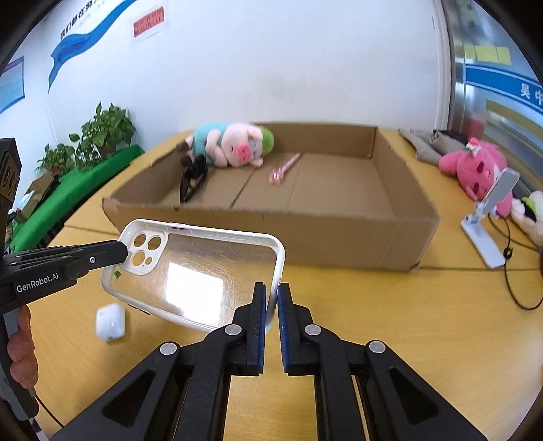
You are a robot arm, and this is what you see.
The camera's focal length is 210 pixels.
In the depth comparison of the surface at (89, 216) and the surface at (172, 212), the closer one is the surface at (172, 212).
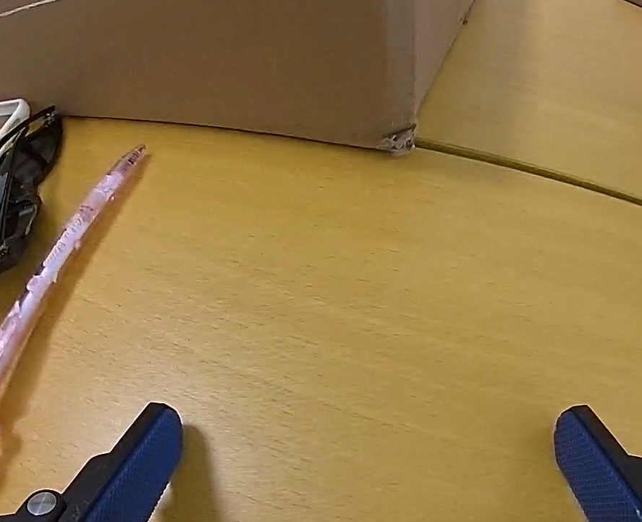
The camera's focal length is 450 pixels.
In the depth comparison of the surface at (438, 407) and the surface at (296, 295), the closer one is the surface at (438, 407).
